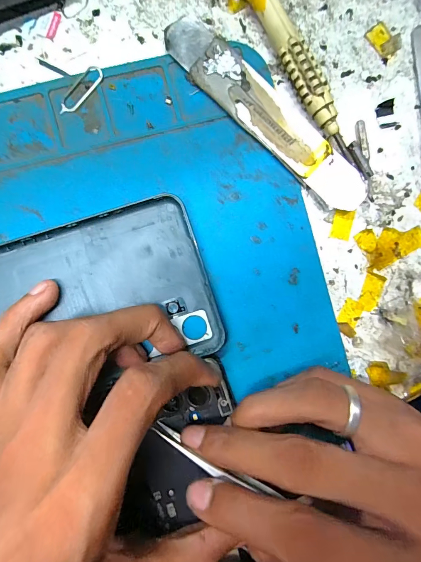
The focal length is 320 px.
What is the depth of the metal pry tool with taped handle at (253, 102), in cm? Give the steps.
Edges: (167, 25), (360, 203)
Real size ≈ 12.1 cm
Size in pixels = sqrt((360 - 167)^2 + (203 - 25)^2) = 263 px
Distance from the camera = focal length * real size / size in pixels = 320 * 12.1 / 263 = 14.7 cm
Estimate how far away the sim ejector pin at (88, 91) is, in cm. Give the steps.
Edges: (100, 68), (60, 114)
Real size ≈ 2.7 cm
Size in pixels = sqrt((100 - 60)^2 + (114 - 68)^2) = 61 px
Distance from the camera = focal length * real size / size in pixels = 320 * 2.7 / 61 = 14.2 cm
